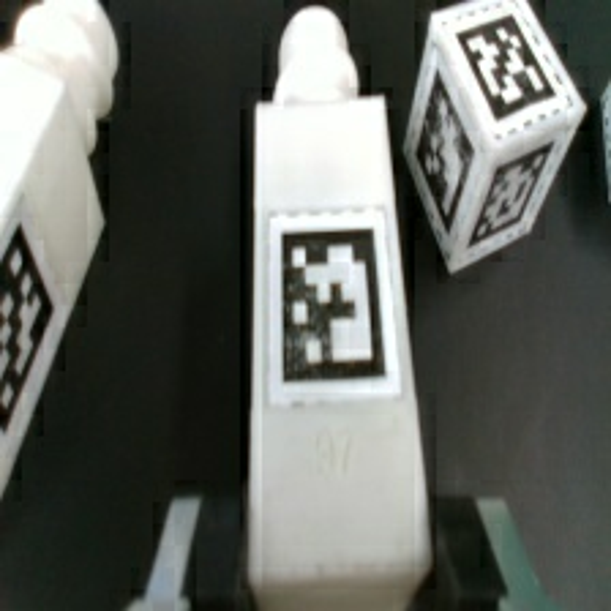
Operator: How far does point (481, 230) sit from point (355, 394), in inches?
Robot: They're about 2.9 in apart.
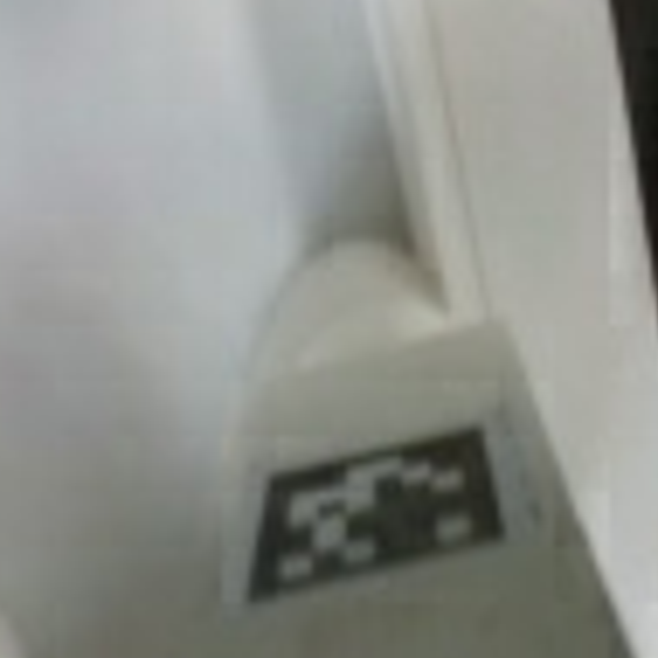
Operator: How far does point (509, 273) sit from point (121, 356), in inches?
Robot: They're about 2.2 in apart.
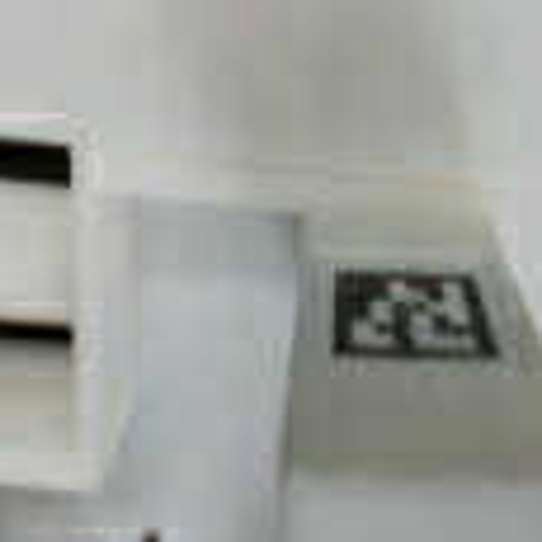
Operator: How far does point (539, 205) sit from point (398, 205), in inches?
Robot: They're about 0.9 in apart.
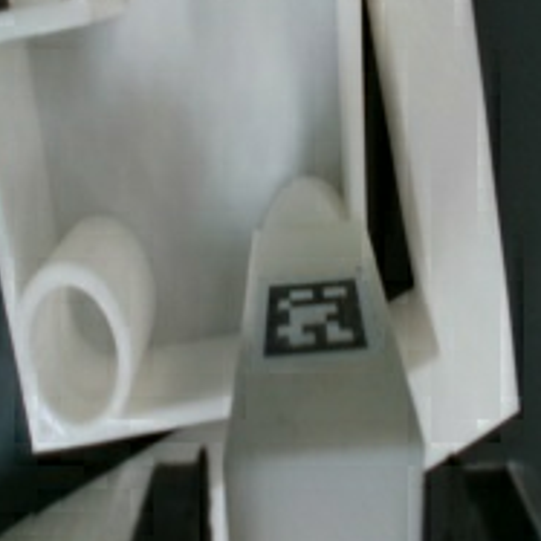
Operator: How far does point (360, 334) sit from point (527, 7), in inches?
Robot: They're about 3.7 in apart.
